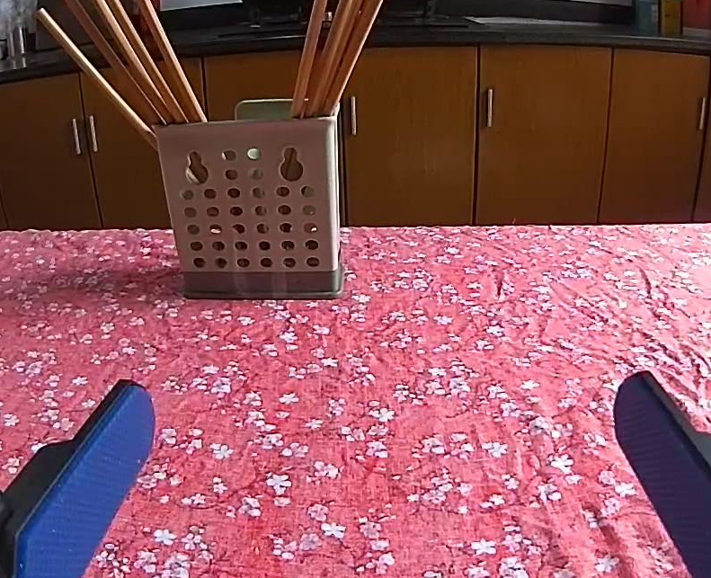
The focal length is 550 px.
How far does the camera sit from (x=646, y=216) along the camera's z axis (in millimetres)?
1679

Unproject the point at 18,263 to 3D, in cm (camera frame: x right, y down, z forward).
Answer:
(-35.3, -1.6, 50.5)

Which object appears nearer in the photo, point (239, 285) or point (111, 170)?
point (239, 285)

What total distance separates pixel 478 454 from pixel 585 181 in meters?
1.536

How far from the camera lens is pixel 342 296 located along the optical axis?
0.447 m

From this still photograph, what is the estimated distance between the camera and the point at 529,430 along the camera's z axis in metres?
0.303

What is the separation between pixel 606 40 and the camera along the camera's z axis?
1396 mm

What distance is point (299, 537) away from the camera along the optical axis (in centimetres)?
24.6

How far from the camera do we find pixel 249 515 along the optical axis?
259 millimetres

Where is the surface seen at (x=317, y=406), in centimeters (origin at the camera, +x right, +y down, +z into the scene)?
(-2.3, 7.1, 33.1)

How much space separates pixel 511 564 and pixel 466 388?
131 mm

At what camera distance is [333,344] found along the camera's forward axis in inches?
15.33

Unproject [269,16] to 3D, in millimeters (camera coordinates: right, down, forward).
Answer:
(-284, -853, 1595)

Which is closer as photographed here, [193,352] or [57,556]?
[57,556]

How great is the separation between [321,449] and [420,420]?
60mm

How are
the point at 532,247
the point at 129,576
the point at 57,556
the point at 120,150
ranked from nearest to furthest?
the point at 57,556 → the point at 129,576 → the point at 532,247 → the point at 120,150

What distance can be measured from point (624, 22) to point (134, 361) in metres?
2.247

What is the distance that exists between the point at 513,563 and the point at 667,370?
7.39 inches

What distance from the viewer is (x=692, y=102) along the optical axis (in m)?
1.480

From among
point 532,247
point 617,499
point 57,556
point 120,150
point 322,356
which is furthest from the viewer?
point 120,150

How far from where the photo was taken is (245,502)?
10.45 inches

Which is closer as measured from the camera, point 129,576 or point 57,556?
point 57,556

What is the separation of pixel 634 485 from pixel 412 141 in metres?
1.393
